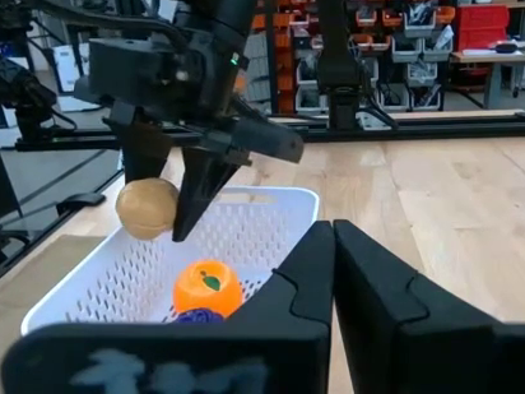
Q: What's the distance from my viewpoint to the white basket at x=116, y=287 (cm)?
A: 30 centimeters
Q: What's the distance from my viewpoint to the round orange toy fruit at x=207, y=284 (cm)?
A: 30 centimeters
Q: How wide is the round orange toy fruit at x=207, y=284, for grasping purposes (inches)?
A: 2 inches
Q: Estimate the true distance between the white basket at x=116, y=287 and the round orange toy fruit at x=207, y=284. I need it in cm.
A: 7 centimeters
